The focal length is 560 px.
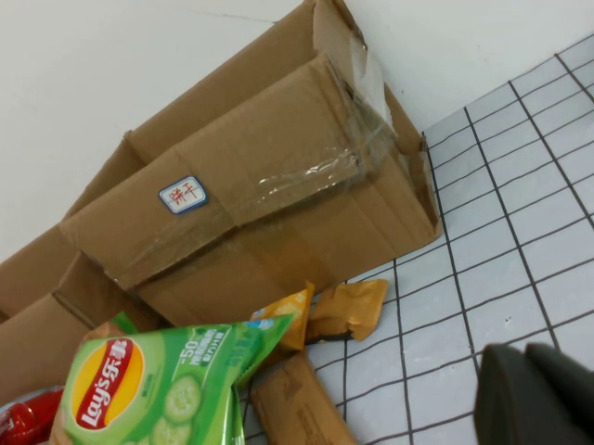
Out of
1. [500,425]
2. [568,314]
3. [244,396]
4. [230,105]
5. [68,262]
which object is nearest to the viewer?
[500,425]

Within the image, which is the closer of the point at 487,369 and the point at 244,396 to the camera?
the point at 487,369

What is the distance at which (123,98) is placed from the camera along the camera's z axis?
591 millimetres

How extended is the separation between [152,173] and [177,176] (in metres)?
0.02

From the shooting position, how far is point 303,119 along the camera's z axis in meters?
0.38

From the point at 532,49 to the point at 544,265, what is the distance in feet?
0.92

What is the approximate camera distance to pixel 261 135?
1.282ft

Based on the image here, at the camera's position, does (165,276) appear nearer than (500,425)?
No

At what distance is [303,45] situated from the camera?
0.53m

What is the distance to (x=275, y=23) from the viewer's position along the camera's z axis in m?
0.55

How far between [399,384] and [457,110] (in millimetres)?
335

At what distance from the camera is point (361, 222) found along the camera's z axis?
450mm

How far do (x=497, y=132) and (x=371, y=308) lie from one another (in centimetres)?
22.3

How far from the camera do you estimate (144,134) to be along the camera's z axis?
601 mm

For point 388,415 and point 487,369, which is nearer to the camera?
point 487,369

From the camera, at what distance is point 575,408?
0.09m

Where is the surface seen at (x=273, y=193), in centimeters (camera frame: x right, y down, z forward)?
(-1.6, -3.1, 42.0)

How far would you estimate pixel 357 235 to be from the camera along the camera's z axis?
0.46 meters

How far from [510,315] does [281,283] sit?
198 mm

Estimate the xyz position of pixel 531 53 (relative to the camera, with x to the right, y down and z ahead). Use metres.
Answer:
(0.235, -0.181, 0.564)

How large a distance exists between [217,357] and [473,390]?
0.536 feet

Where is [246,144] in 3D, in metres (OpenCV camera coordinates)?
(-0.034, -0.064, 0.396)

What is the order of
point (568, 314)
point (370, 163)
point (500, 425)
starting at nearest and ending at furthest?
point (500, 425) → point (568, 314) → point (370, 163)
